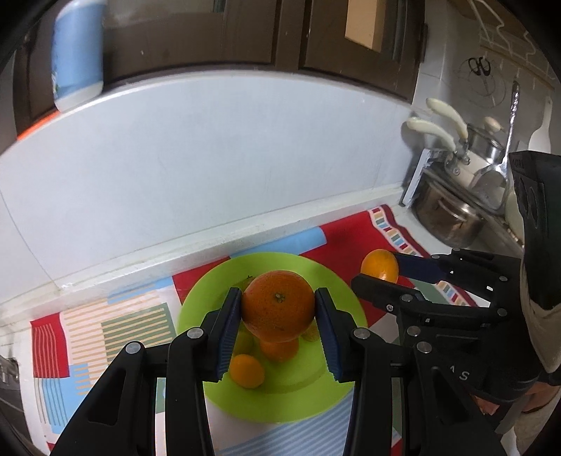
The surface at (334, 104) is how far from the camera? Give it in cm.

23 cm

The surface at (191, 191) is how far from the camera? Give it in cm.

22 cm

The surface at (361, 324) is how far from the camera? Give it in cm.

23 cm

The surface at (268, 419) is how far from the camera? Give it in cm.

15 cm

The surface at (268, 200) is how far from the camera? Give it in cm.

29 cm

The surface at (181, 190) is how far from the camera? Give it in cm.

21 cm

